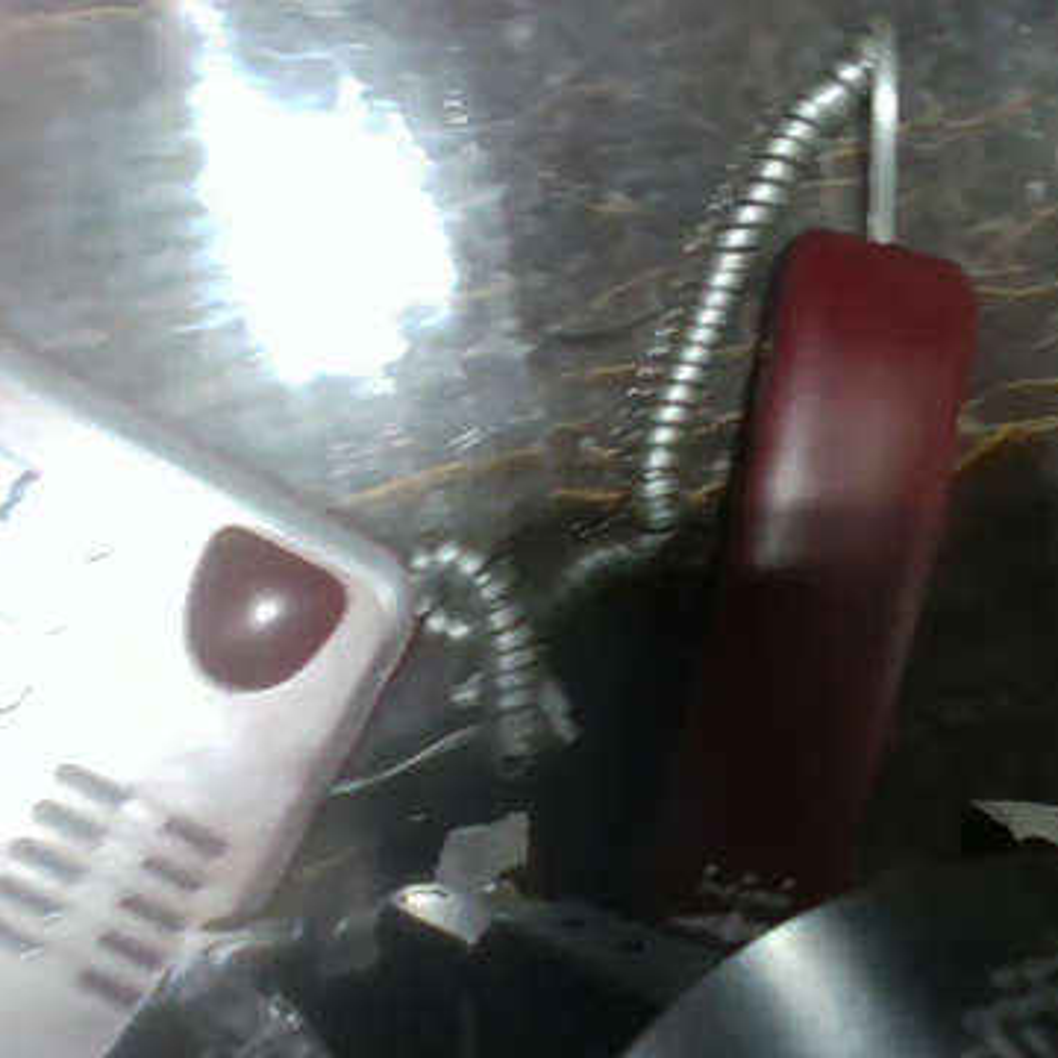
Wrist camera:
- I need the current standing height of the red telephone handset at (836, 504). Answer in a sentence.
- It's 34 mm tall.
